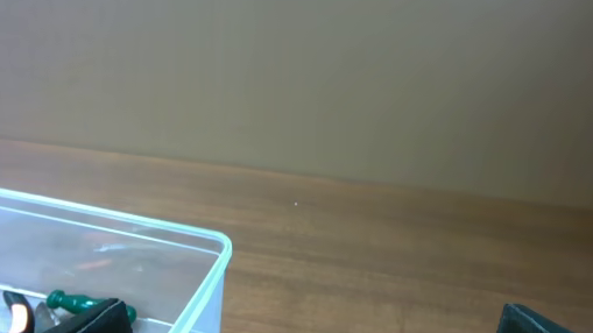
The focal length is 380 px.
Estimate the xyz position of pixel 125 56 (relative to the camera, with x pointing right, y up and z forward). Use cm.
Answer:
(-26.7, 17.2, 60.8)

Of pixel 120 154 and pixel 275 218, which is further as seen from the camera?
pixel 120 154

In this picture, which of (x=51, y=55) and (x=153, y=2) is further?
(x=51, y=55)

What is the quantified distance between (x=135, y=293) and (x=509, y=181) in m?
0.569

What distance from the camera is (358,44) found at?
554 mm

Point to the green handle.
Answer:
(75, 305)

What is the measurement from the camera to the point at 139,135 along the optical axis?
660mm

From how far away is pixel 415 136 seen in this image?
1.956 ft

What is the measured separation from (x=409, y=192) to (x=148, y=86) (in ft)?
1.494

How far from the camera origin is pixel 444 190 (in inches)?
24.63

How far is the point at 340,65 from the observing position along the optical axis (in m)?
0.570

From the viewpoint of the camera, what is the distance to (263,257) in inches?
16.73

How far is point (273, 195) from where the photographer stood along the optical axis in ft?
1.865

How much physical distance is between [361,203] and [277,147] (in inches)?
6.71

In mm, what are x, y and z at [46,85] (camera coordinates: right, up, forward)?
(-414, 134, 646)

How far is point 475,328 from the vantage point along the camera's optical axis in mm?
345

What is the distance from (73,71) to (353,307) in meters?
0.573

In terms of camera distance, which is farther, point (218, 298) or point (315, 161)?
point (315, 161)
